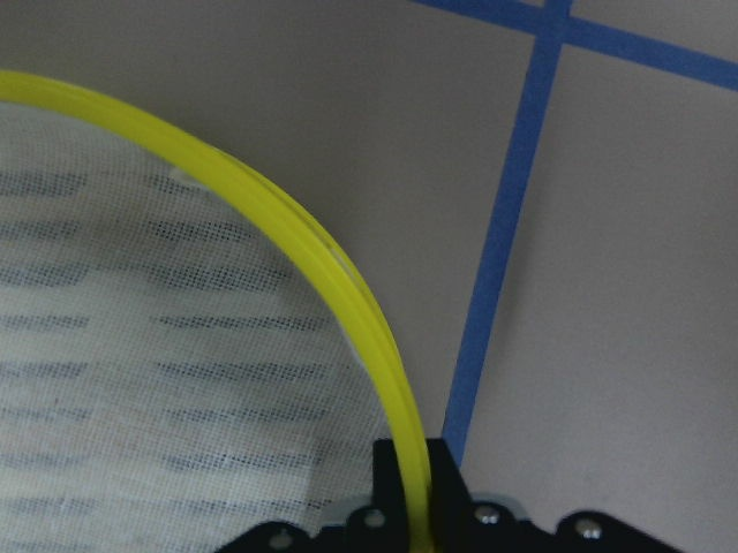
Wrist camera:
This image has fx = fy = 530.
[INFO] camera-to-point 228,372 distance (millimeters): 161
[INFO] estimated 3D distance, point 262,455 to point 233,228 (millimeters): 69
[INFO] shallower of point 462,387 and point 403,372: point 403,372
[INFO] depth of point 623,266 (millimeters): 198
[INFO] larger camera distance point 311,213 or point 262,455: point 311,213
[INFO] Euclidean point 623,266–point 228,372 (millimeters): 145
